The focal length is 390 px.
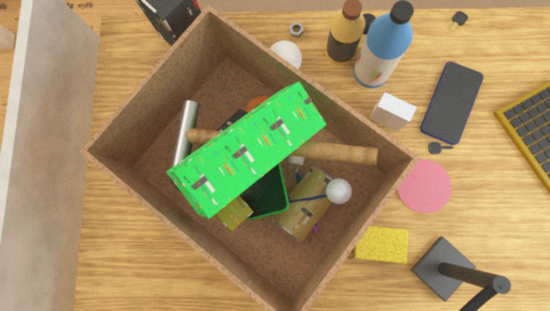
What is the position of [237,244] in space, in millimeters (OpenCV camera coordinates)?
(-68, 163, 703)

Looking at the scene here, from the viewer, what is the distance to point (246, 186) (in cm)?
50.8

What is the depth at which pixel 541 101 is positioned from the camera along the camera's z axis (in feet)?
2.347

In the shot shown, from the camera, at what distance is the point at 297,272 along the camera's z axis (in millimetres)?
689

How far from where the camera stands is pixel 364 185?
2.337 feet

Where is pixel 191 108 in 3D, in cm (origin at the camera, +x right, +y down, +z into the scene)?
(-13.5, -7.6, 62.3)

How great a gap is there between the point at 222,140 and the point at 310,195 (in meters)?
0.216

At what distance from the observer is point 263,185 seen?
613mm

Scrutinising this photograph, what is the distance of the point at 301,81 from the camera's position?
0.595 m

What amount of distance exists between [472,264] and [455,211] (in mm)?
93

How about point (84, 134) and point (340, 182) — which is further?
point (84, 134)

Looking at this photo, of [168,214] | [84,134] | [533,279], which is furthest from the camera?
[84,134]

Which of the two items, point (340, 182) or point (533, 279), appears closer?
point (340, 182)

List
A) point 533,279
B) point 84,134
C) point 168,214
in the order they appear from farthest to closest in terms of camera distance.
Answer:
point 84,134 > point 533,279 > point 168,214

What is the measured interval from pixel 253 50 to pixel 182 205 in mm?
311

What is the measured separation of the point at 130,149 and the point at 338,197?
374 mm

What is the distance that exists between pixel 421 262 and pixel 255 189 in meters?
0.321

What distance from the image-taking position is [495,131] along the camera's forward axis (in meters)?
0.723

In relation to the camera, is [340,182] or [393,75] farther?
[393,75]

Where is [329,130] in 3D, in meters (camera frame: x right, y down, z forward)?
(0.102, -0.047, 0.719)

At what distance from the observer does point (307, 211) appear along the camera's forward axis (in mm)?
644

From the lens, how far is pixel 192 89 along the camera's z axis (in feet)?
2.426

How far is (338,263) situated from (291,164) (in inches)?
9.14
